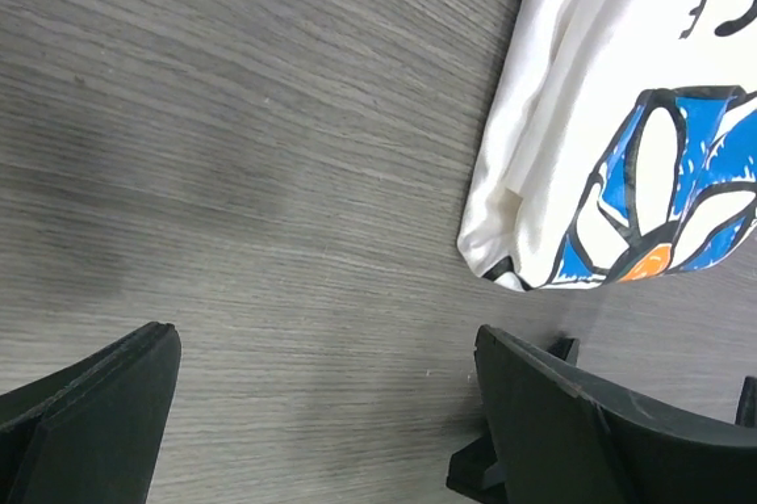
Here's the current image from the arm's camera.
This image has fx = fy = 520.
The cloth seen at (x=665, y=168) — depth, in cm?
24.9 cm

Lateral shift needed to align the end effector with the cloth seen at (x=665, y=168), in cm?
right 16.4 cm

